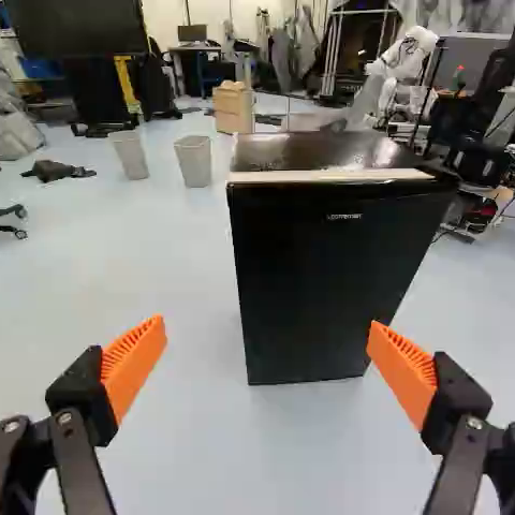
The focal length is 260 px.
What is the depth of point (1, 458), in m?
0.084
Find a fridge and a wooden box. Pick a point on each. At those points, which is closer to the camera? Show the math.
Fridge: pixel (320, 278), depth ≈ 63.8 cm
Wooden box: pixel (234, 106), depth ≈ 320.0 cm
Depths: 63.8 < 320.0
Closer: fridge
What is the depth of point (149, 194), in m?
2.201
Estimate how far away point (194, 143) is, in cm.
220.6
